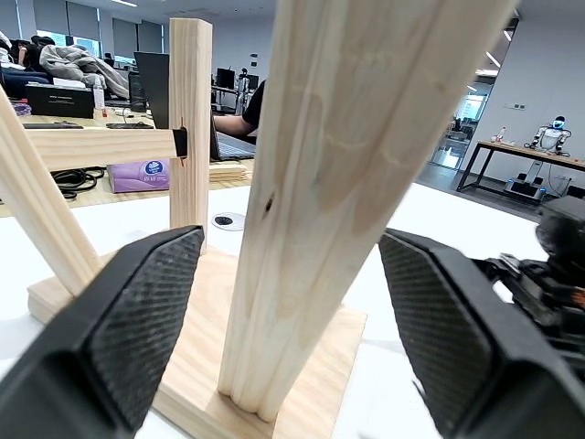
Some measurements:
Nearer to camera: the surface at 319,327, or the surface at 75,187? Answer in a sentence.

Between the surface at 319,327 and the surface at 75,187, the one that comes first in depth is the surface at 319,327.

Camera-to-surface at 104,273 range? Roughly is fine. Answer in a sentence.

From the viewpoint of this photo, the surface at 104,273 is 61 mm away.

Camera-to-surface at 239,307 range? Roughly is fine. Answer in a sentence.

From where the picture was taken, the surface at 239,307 is about 116 mm away.

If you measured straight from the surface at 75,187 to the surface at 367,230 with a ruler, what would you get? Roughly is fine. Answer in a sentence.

The estimated distance from the surface at 367,230 to the surface at 75,187 is 536 mm.

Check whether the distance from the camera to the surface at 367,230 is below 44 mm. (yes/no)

No

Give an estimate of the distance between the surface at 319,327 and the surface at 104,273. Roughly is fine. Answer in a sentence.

The Euclidean distance from the surface at 319,327 to the surface at 104,273 measures 73 mm.

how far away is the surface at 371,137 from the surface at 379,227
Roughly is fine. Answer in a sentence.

A straight line from the surface at 379,227 to the surface at 371,137 would be 24 mm long.

